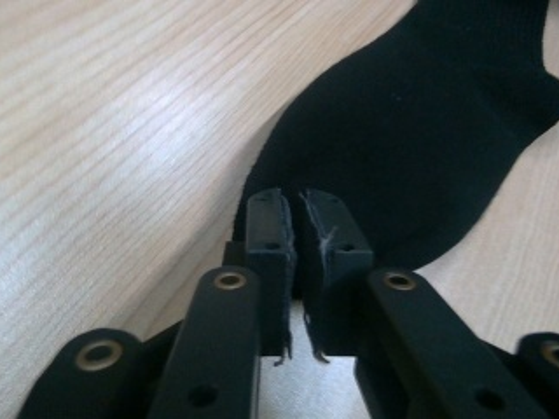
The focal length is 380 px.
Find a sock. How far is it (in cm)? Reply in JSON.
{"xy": [404, 133], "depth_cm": 14.6}
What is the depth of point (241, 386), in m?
0.05
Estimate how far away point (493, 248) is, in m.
0.14
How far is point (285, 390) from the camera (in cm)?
10.5
